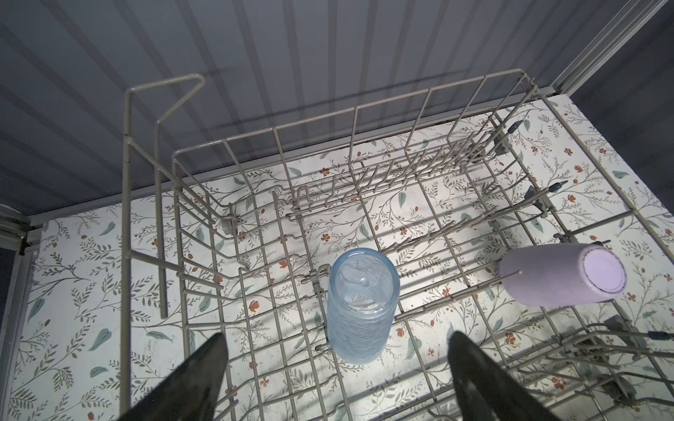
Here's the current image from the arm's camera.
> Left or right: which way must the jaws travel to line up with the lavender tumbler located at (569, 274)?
right
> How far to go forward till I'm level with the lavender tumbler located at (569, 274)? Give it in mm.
139
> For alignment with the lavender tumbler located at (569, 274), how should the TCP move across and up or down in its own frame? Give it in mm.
right: 257; down: 88
